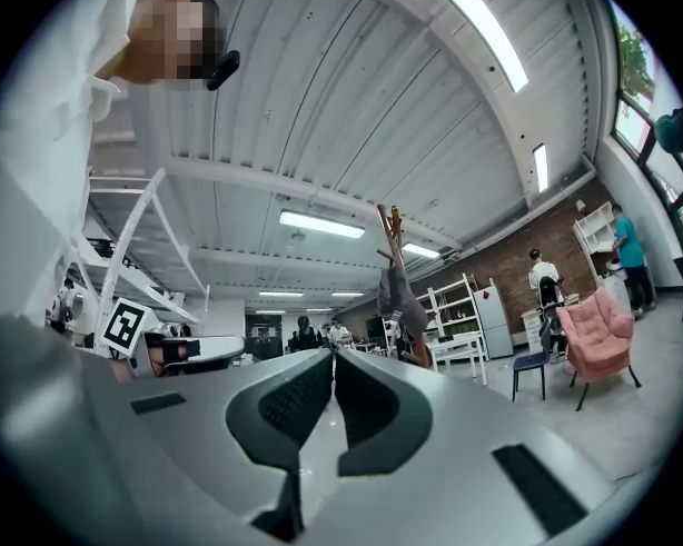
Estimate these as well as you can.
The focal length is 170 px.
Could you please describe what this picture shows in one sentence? A wide fisheye view from a gripper with dark jaws shows a large indoor room with people, white shelves, tables, a pink armchair and a coat rack under a white ceiling with bright lights.
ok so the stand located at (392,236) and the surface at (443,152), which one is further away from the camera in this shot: the surface at (443,152)
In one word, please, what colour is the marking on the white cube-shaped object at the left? Black
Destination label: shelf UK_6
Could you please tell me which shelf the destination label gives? Shelf UK_6
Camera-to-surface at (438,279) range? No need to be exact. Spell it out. fourteen feet
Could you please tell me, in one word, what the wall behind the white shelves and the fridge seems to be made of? Brick
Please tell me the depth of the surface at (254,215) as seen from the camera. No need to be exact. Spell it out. seven feet
